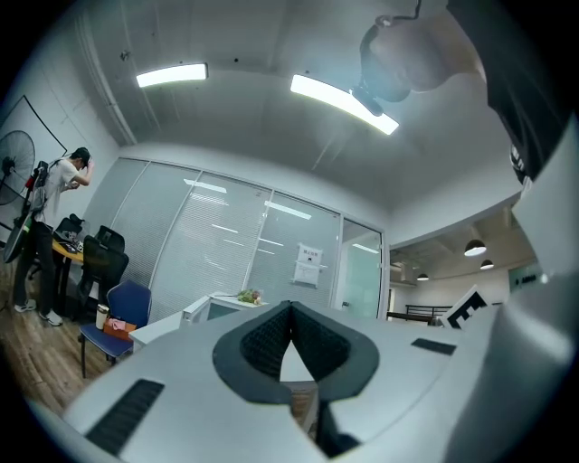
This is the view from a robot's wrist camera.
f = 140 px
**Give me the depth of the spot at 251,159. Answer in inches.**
Approximately 85.3 in.

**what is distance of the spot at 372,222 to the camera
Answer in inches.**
Approximately 93.0 in.

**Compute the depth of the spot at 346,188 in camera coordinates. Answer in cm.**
Approximately 242.8 cm.

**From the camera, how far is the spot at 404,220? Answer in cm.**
Approximately 217.0 cm.

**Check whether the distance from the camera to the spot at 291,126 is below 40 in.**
Nope.

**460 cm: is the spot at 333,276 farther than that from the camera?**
Nope.

